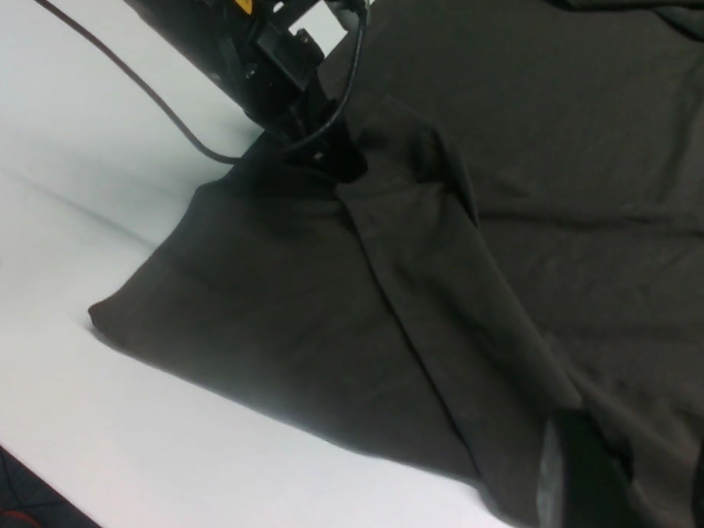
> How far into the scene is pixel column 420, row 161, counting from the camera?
54.3 centimeters
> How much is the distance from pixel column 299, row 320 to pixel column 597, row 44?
34.4 centimeters
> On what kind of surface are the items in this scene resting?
A smooth white tabletop
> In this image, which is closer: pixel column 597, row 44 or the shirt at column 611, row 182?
the shirt at column 611, row 182
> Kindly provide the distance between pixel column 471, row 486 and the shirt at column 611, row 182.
24.3 centimeters
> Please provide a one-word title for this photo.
Folding
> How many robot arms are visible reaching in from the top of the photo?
One robot arm
